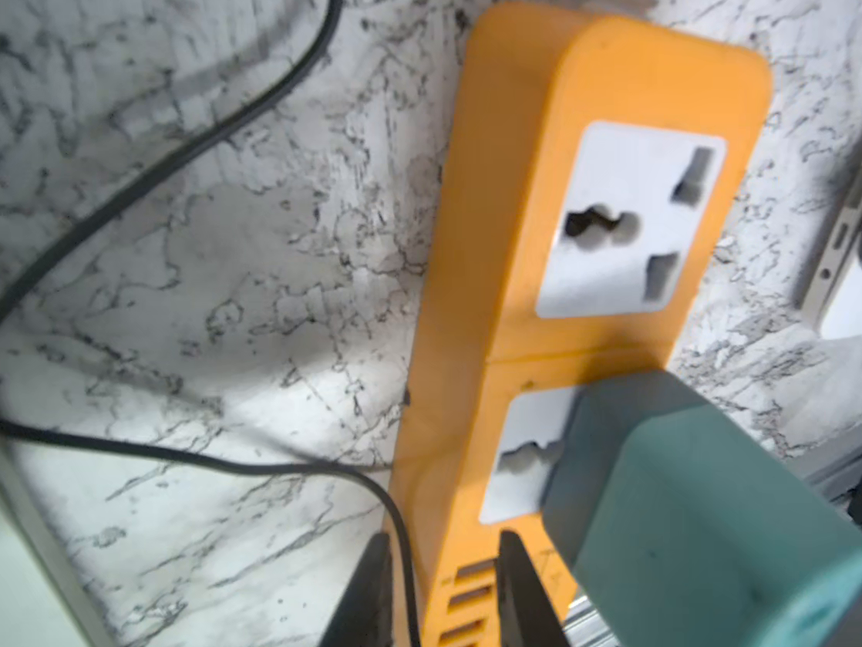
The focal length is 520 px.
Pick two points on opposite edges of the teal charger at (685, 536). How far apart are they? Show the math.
True size ≈ 4.1 cm
Edge pixels: (609, 627), (761, 447)
Apparent size = √((761 - 609)² + (627 - 447)²) = 236 px
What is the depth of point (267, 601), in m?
0.140
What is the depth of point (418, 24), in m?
0.089
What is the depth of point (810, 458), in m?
0.251
